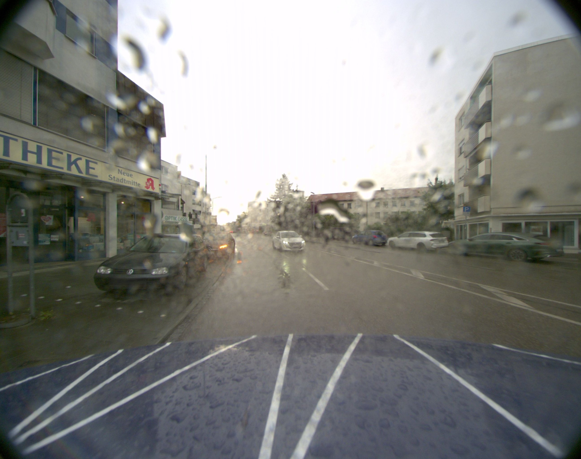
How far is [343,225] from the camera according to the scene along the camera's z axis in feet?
115

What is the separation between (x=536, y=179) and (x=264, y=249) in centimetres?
1984

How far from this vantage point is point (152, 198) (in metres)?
11.7

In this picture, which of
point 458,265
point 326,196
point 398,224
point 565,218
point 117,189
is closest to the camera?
point 458,265

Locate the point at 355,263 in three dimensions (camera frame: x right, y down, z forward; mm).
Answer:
(2809, 1381, 9029)

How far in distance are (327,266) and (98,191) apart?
10443 millimetres

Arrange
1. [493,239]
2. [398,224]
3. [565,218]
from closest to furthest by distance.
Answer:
[493,239]
[565,218]
[398,224]

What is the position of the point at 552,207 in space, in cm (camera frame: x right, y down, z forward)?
(1758, -165, 1377)

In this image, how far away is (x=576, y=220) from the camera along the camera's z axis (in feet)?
53.2

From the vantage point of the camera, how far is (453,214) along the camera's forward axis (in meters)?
28.6

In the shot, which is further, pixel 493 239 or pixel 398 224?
pixel 398 224

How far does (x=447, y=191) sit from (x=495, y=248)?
71.3 ft

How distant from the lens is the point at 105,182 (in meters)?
9.07

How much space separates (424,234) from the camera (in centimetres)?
1503

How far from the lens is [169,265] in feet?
16.4

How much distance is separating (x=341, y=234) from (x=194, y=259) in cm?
2870

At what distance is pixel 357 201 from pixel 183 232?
40.4m

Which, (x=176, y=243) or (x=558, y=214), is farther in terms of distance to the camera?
(x=558, y=214)

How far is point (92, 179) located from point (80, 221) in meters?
2.02

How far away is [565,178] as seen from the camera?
13.4m

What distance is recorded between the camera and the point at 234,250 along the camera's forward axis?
45.0 ft

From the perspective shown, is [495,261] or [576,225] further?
[576,225]

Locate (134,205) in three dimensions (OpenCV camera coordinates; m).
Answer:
(-8.27, -1.37, 10.74)
